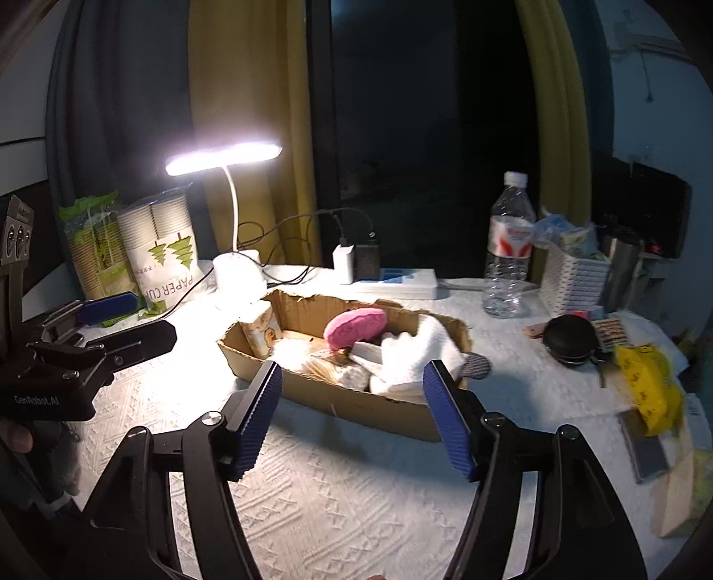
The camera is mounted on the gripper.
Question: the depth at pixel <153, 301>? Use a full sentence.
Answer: Measured from the camera, pixel <153, 301> is 43.4 centimetres away.

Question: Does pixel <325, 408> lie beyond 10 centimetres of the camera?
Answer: Yes

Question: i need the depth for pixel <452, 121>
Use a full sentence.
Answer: The estimated depth of pixel <452, 121> from the camera is 71.4 centimetres.

